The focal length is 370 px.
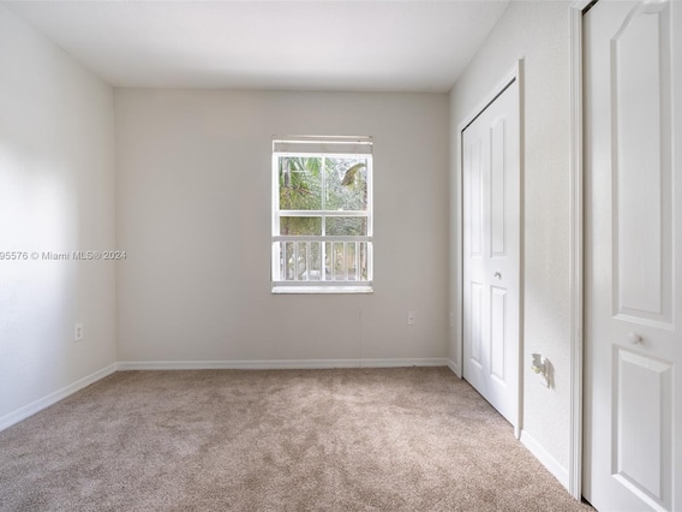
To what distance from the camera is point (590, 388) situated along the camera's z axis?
59.0 inches

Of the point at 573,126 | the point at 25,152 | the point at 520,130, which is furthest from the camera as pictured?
the point at 25,152

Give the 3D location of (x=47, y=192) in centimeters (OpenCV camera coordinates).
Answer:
(-205, -44, 269)

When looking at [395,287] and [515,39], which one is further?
[395,287]

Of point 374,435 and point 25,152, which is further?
point 25,152

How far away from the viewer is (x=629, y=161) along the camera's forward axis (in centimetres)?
129

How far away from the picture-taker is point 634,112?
1260mm

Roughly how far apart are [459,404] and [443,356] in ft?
2.93

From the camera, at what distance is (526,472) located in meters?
1.74

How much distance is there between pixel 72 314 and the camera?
115 inches

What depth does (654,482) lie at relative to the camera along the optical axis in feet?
3.88

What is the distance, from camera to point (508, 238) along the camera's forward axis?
2185mm

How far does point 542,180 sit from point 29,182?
3129 mm

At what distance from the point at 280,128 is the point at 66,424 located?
2.69m

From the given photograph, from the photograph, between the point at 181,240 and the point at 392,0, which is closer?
the point at 392,0

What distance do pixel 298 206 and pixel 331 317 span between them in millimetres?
1085

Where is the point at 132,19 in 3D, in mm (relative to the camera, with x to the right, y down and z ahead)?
(-1322, -1503, 2427)

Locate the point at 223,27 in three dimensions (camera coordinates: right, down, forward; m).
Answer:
(-0.76, -1.49, 2.46)

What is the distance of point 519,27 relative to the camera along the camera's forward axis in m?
2.04

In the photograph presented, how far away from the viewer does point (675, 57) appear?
1.10m

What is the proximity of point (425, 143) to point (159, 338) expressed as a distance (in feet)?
9.88

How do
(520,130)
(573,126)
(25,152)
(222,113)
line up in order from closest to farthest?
1. (573,126)
2. (520,130)
3. (25,152)
4. (222,113)

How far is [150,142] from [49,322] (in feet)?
5.52
